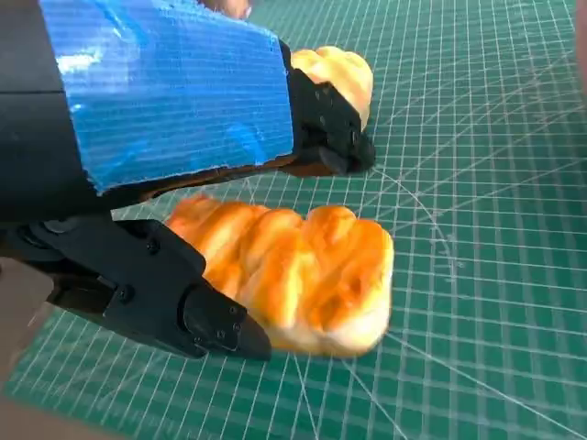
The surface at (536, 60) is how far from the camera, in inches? About 9.2 inches.
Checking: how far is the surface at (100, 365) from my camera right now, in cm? About 17.4 centimetres.
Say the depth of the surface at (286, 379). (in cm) About 14.9 centimetres.
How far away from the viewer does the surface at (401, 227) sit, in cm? About 18.1 centimetres.
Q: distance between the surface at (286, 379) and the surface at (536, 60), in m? About 0.249 metres.
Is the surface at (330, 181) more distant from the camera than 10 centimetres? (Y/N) Y.
